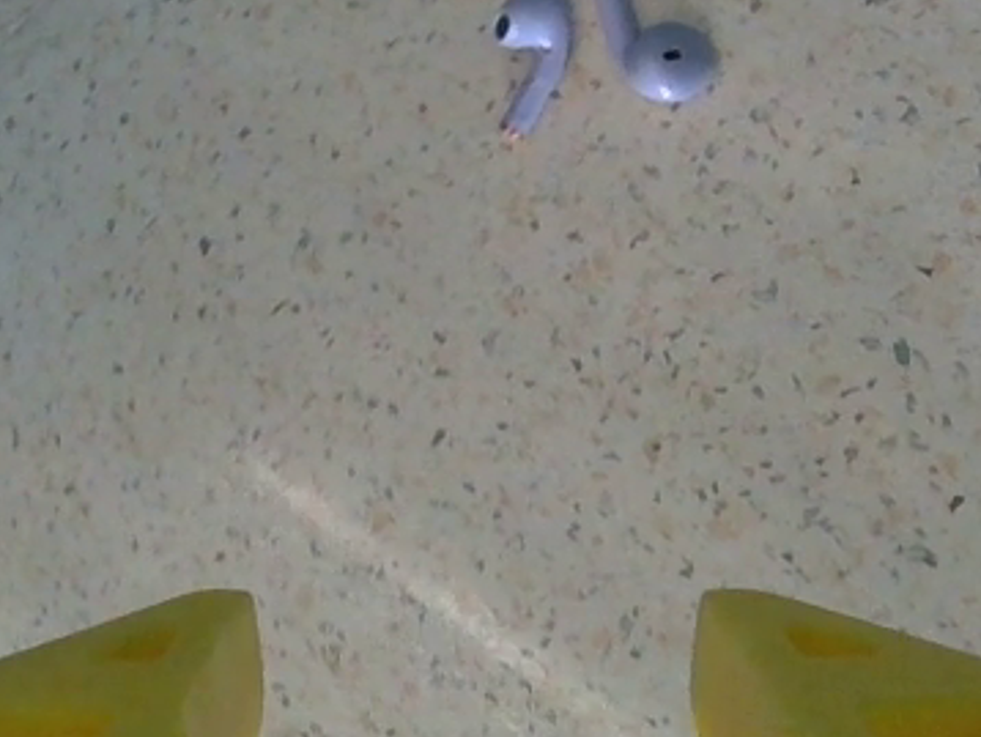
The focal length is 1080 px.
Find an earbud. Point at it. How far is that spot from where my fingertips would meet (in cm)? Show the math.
Where the fingertips would meet: at (474, 642), depth ≈ 9.3 cm
Earbud: at (664, 61), depth ≈ 20.5 cm
Forward = object depth − fingertip depth = 20.5 − 9.3 = 11.2 cm
Right of the fingertips ≈ 3.8 cm
Down from the fingertips ≈ -6.9 cm
Straight-line distance = √(forward² + right² + down²) = √(11.2² + 3.8² + (-6.9)²) = 13.7 cm
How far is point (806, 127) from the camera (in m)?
0.208
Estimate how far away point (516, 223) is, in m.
0.229
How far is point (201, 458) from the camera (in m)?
0.259
